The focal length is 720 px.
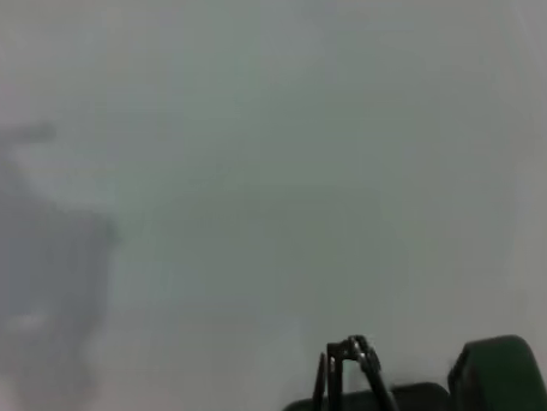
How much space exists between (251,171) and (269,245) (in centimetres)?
3.4

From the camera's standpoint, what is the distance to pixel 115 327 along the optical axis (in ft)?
0.846

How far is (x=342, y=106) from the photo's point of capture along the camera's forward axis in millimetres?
322

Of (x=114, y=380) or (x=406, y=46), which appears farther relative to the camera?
(x=406, y=46)

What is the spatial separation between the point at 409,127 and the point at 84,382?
174 millimetres

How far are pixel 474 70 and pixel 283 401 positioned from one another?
0.185 meters

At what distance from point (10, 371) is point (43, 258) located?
0.041 metres

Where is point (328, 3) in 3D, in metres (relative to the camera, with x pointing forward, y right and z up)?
(0.350, 0.026, 0.096)

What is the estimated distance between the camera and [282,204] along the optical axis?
0.291 metres

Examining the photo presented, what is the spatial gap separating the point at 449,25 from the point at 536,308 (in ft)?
0.478

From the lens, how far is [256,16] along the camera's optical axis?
13.27 inches

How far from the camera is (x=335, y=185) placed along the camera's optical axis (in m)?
0.300

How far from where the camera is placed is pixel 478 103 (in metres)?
0.337

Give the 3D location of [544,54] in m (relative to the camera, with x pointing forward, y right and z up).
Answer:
(0.361, 0.132, 0.074)

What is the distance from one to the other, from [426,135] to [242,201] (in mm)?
92

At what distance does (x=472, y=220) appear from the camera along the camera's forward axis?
0.305 m

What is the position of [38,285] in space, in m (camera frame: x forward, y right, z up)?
(0.260, -0.084, -0.029)

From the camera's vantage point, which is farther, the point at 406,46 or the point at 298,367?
the point at 406,46

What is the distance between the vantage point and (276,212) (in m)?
0.289

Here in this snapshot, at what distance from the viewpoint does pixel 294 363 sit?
0.862 ft

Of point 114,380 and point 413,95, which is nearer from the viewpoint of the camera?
point 114,380
